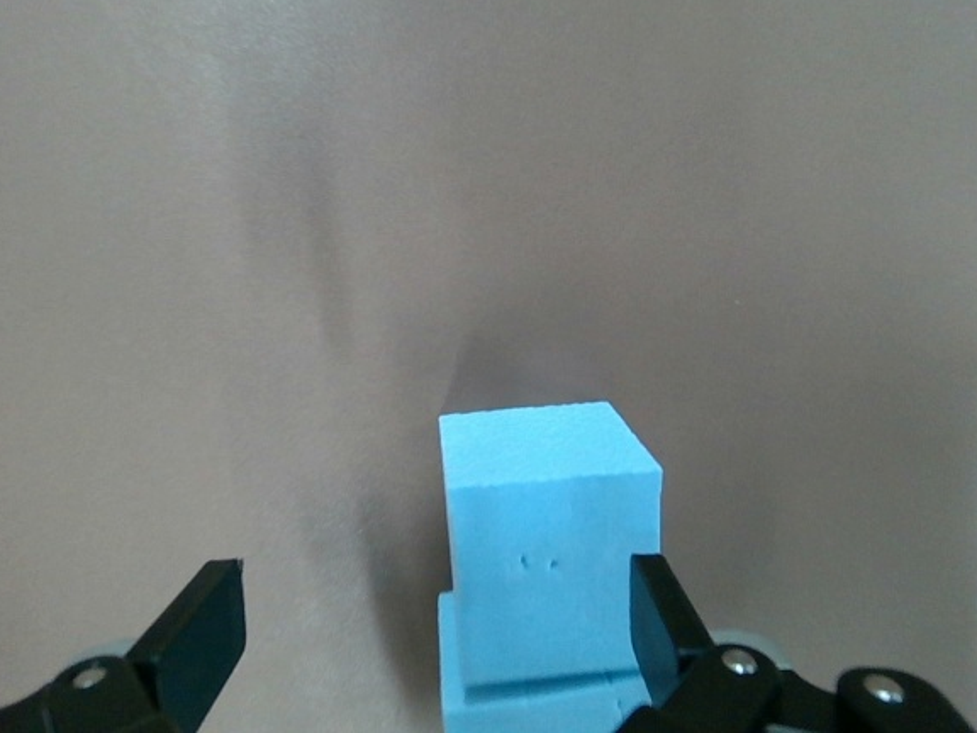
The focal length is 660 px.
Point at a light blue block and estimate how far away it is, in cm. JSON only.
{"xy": [553, 487], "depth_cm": 16.6}
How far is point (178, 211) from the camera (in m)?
0.210
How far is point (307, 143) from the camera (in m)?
0.209
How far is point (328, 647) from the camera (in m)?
0.240
